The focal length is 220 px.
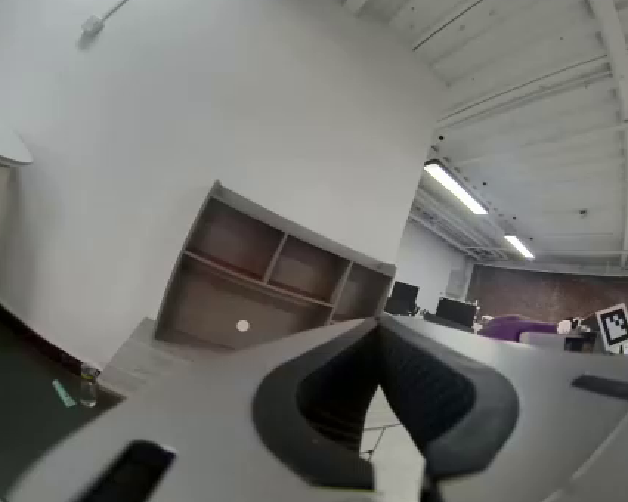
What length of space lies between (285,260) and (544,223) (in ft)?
13.818

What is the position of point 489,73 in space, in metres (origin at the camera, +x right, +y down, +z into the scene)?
(1.297, -1.330, 1.013)

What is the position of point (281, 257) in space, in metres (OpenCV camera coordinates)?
(-0.144, 0.031, 1.009)

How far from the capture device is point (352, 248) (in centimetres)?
114.7

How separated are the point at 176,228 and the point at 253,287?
391 mm

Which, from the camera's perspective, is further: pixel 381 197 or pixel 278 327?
pixel 381 197

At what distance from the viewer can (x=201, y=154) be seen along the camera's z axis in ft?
2.780

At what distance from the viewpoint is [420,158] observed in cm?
126.4

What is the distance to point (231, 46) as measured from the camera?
0.786 m

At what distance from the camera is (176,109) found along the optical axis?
2.549 ft

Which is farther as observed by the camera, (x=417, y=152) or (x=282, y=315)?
(x=417, y=152)

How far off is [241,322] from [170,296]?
304mm

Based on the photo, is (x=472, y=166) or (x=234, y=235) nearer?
(x=234, y=235)

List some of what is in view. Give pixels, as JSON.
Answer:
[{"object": "shelf", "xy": [272, 288]}]

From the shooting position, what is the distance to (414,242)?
4.818 m

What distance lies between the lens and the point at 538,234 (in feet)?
9.521

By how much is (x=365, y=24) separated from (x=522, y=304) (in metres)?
6.491

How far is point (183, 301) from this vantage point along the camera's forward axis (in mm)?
875
